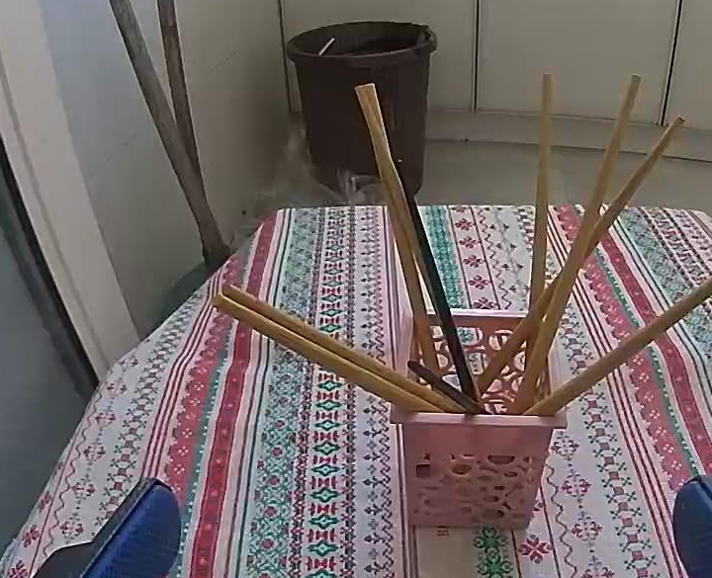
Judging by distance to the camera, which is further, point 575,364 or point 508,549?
point 575,364

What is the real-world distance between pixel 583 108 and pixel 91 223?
1.032m

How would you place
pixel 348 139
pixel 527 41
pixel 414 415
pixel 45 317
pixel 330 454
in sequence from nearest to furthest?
pixel 414 415
pixel 330 454
pixel 45 317
pixel 348 139
pixel 527 41

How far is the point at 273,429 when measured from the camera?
15.29 inches

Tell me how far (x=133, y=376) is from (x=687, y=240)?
0.499m

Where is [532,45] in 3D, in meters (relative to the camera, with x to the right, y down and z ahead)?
(0.339, -0.488, 1.111)

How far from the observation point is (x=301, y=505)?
0.341m

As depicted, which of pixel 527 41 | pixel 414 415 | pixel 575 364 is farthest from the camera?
pixel 527 41

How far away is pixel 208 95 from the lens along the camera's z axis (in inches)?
35.70

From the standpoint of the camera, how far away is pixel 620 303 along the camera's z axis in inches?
17.50

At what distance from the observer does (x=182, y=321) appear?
0.506m

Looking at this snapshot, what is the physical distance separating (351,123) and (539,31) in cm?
43.9

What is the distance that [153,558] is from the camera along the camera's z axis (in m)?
0.094

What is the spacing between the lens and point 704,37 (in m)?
1.005

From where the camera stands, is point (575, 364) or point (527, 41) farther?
point (527, 41)

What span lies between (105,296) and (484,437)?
36.5cm

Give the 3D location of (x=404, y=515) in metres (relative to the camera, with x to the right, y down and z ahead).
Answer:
(0.026, 0.129, 0.331)

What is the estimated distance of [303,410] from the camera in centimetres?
39.9

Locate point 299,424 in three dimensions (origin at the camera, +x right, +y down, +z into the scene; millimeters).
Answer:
(-38, 88, 391)

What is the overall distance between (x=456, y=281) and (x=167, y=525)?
0.404 metres

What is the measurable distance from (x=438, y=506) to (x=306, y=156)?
33.44 inches

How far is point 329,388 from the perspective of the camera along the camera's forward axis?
0.413 m

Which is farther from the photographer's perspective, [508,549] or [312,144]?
[312,144]
